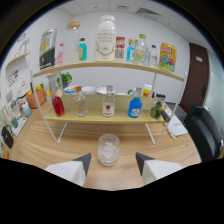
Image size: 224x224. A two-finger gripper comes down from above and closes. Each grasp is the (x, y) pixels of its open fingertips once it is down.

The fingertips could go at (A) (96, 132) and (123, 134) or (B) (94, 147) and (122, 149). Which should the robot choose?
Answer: B

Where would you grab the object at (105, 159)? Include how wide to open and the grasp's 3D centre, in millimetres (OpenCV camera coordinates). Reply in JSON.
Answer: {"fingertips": [[95, 145], [122, 147]], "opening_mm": 82, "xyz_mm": [-10, 103, 249]}

